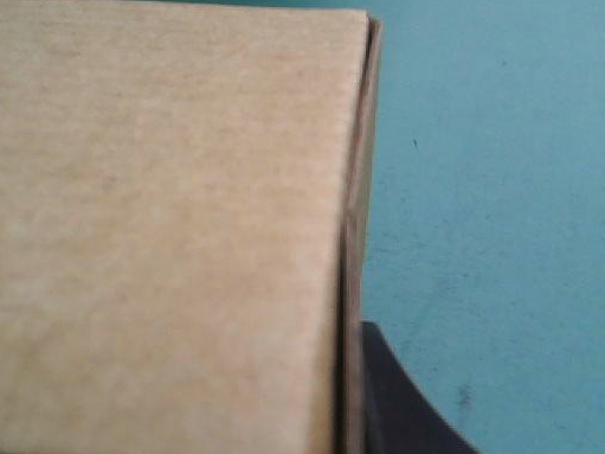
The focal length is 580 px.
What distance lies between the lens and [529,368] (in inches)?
9.49

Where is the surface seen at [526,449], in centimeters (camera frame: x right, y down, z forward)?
(8.6, 8.5, 22.5)

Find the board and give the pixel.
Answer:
(148, 229)

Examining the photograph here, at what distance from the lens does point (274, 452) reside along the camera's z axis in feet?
0.216

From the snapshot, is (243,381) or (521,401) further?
(521,401)

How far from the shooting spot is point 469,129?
0.309m

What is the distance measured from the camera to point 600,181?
11.30 inches

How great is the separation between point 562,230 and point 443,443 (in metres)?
0.225

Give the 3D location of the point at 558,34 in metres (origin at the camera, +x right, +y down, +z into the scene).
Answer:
(0.152, -0.114, 0.343)

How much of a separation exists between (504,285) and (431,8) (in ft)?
0.626

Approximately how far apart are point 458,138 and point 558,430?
0.491 feet

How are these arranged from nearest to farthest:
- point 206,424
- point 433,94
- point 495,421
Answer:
1. point 206,424
2. point 495,421
3. point 433,94

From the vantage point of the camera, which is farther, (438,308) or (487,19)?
(487,19)

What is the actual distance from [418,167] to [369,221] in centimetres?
4.1

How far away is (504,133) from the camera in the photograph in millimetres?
307

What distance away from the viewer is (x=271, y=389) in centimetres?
7.1

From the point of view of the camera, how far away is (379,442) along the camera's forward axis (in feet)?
0.253

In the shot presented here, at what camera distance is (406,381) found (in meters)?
0.096
